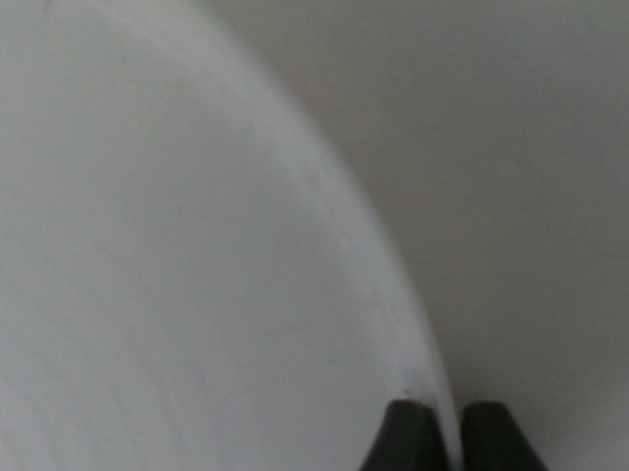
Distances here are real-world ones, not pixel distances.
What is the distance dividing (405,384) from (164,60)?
5.5 centimetres

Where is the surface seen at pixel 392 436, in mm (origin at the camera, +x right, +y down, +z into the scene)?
(10, 26, 106)

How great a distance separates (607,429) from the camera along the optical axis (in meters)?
0.11

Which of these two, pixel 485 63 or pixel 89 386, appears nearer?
pixel 485 63

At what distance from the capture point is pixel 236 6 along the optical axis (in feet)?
0.37

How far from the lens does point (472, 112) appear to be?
106mm

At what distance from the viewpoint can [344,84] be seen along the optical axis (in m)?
0.11

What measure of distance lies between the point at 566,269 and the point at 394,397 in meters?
0.03

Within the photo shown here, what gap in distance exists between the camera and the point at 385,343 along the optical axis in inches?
4.52

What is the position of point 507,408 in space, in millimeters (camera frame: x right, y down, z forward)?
(26, 23, 111)

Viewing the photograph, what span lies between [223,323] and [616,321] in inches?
2.12

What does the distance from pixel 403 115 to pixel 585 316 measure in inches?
1.38

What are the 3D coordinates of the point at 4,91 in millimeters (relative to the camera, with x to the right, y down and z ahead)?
(-43, -20, 124)

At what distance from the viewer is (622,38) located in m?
0.10

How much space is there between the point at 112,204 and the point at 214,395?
3.1 cm

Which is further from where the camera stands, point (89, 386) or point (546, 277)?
point (89, 386)

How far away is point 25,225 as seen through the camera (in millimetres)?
125

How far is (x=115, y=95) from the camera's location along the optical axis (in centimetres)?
12.0

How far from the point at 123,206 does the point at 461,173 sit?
4.8 centimetres

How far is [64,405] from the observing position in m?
0.13
